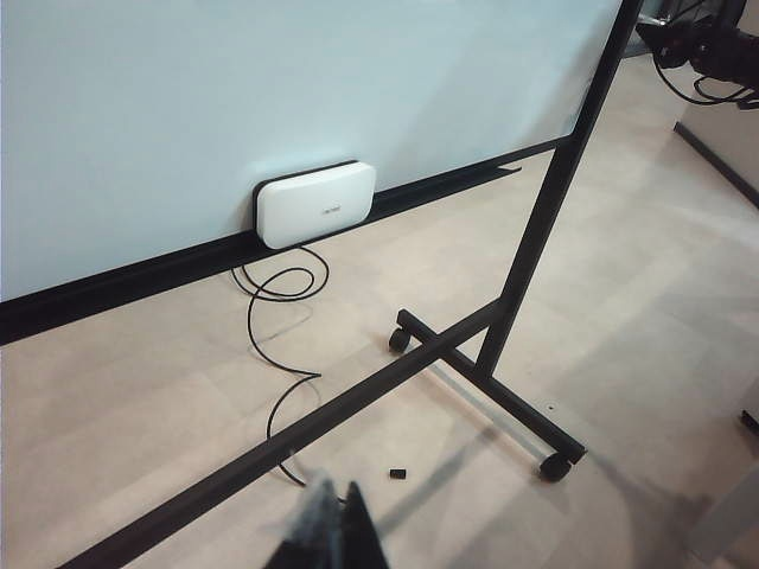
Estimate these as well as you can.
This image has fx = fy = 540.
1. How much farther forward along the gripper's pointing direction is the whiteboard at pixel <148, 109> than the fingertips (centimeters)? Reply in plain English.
The whiteboard at pixel <148, 109> lies ahead of the gripper tips, along the gripper axis, by 31.2 cm.
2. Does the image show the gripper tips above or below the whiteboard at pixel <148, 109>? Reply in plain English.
In the image, the gripper tips are below the whiteboard at pixel <148, 109>.
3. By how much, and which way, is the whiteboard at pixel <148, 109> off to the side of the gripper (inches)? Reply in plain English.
I need to move sideways to line up with the whiteboard at pixel <148, 109>, and the move is 6.2 in to the left.
